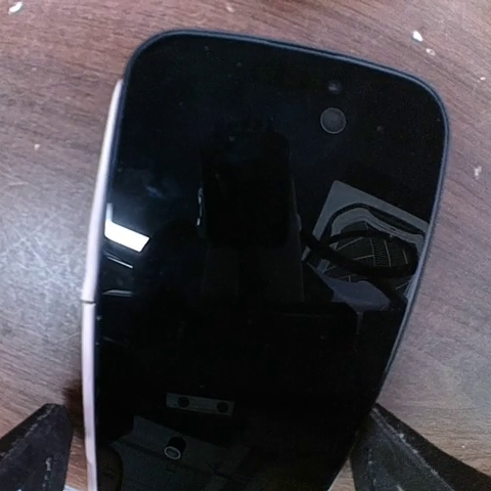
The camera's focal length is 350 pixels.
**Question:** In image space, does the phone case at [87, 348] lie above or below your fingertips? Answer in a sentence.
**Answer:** In the photo, the phone case at [87, 348] is above the fingertips.

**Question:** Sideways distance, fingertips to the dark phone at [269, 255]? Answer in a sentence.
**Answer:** Measured sideways from the fingers, the position of the dark phone at [269, 255] is 0.013 m right.

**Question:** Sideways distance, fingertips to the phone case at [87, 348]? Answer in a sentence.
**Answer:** Measured sideways from the fingers, the position of the phone case at [87, 348] is 0.030 m left.

